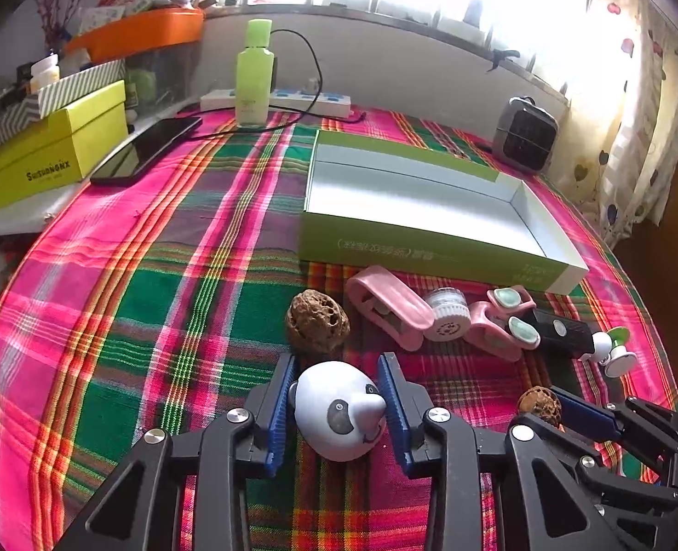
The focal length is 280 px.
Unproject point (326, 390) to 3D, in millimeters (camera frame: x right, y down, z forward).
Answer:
(-4, 40, 92)

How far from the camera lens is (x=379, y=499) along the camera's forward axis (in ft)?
0.292

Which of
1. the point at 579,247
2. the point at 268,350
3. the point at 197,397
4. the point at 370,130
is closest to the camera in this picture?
the point at 197,397

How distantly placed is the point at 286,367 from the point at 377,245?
0.288 feet

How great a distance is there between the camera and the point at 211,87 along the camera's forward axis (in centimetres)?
49.7

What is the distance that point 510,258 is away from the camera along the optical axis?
6.56 inches

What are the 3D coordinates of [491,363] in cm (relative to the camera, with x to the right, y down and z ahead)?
(8.9, 5.0, 14.3)

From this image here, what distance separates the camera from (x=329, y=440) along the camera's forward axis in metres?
0.085

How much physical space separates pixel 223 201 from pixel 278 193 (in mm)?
44

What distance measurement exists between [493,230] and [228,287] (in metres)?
0.233

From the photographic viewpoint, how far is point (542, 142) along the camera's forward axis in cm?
37.2

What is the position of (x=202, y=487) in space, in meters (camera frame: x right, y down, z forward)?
(-0.032, 0.048, 0.046)

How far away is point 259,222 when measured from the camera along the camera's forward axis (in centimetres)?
19.2

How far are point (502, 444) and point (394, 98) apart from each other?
26.42 inches

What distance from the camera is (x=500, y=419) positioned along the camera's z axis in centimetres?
11.9

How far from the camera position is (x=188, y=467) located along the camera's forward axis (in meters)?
0.059

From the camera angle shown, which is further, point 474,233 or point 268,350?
point 474,233

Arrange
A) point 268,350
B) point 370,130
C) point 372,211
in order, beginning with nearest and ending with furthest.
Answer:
1. point 268,350
2. point 372,211
3. point 370,130

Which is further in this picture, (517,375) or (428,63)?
(428,63)

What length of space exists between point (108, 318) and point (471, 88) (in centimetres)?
76.0

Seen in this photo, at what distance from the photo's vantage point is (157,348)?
0.118 m

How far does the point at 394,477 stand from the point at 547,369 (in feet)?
0.417

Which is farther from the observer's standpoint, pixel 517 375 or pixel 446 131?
pixel 446 131
